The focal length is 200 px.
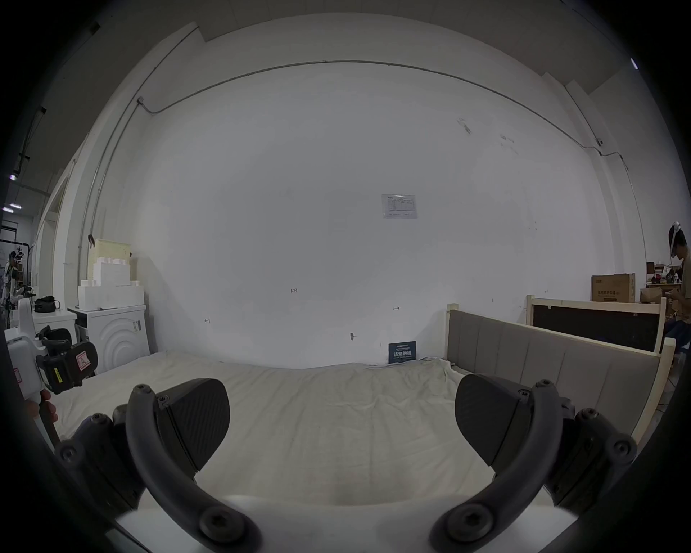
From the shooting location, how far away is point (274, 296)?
1.194 metres

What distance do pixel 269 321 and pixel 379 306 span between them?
0.681 meters

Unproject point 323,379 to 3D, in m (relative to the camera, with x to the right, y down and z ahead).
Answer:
(-0.119, 0.527, 0.968)

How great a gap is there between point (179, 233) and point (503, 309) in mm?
2499

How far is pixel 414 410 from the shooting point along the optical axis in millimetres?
624

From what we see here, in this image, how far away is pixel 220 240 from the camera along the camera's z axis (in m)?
1.201

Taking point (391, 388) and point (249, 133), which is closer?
point (391, 388)

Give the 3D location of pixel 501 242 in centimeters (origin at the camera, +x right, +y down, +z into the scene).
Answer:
(115.8, -25.6, 123.0)

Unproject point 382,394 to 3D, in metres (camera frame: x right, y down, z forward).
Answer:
(0.157, 0.502, 0.776)

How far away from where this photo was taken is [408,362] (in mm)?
1120

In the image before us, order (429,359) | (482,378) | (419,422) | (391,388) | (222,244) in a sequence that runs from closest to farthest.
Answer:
(482,378) < (419,422) < (391,388) < (429,359) < (222,244)

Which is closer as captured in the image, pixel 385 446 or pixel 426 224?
pixel 385 446

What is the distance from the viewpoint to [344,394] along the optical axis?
80.7 centimetres

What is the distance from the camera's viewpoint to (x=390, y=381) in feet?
2.922

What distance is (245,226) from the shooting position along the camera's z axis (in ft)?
3.958

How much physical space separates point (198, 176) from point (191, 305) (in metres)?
0.998

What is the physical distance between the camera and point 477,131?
4.109 feet

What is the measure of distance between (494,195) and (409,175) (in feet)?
2.382

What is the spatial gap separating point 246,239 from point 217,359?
85.1 centimetres

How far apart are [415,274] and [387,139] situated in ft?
3.220

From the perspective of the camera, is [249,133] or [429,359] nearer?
[429,359]

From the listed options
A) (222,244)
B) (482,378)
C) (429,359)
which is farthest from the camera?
(222,244)

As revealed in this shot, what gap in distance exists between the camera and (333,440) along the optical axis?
50.4 cm
